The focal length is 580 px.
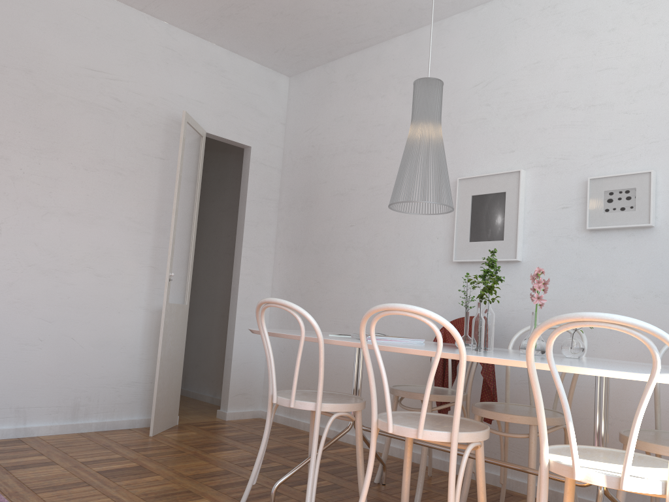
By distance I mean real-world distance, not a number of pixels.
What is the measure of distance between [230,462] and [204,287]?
2.58 m

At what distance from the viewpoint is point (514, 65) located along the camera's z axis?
11.4ft

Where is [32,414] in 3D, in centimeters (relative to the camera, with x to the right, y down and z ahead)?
(-186, 94, 356)

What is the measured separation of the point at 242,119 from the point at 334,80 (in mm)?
806

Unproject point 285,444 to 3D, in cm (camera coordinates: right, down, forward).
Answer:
(-32, 122, 386)

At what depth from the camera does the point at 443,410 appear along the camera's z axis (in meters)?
3.30

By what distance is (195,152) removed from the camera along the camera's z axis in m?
4.25

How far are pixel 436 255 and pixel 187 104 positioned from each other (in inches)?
86.0

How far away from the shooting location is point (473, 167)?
11.8ft

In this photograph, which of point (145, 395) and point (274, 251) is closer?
point (145, 395)

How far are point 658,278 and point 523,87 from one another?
1.35 m

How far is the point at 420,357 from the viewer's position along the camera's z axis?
3.70m

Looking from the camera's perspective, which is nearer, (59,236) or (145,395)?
(59,236)

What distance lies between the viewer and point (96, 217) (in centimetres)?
385

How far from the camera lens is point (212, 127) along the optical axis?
449 cm

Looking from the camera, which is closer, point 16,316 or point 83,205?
point 16,316

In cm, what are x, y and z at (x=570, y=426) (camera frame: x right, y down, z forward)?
(62, 43, 151)

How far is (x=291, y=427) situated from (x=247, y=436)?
20.2 inches

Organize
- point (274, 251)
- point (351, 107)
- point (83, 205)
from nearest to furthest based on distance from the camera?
point (83, 205), point (351, 107), point (274, 251)

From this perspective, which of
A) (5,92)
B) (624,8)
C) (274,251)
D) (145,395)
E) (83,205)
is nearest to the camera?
(624,8)

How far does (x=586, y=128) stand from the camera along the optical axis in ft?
10.2

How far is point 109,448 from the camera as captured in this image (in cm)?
339

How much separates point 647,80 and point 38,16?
11.6 ft
